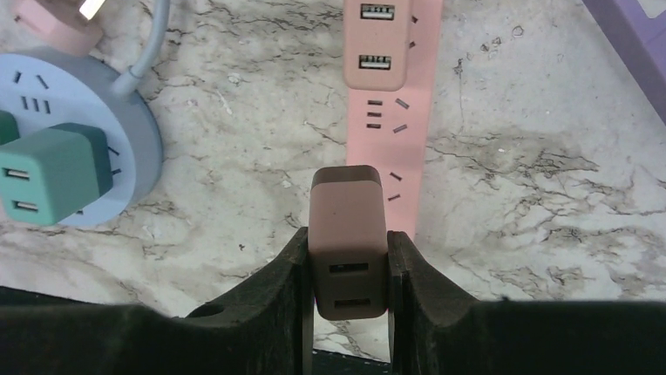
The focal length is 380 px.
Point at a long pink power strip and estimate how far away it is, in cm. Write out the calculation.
Location: (389, 113)
Edges: (349, 98), (430, 108)
Span in pixels = √((430 − 349)² + (108 − 98)²) = 82 px
Actual span ≈ 4.3 cm
Depth = focal length × actual span ÷ span in pixels = 380 × 4.3 ÷ 82 = 19.9 cm
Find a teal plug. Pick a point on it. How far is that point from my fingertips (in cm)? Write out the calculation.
Where the fingertips would meet: at (355, 236), depth ≈ 14.9 cm
Teal plug: at (55, 161), depth ≈ 18.4 cm
Forward = object depth − fingertip depth = 18.4 − 14.9 = 3.5 cm
Right of the fingertips ≈ -14.9 cm
Down from the fingertips ≈ -3.2 cm
Distance = √(forward² + right² + down²) = √(3.5² + (-14.9)² + (-3.2)²) = 15.6 cm
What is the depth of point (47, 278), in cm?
30.8
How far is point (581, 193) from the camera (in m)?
0.244
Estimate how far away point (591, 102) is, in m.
0.218
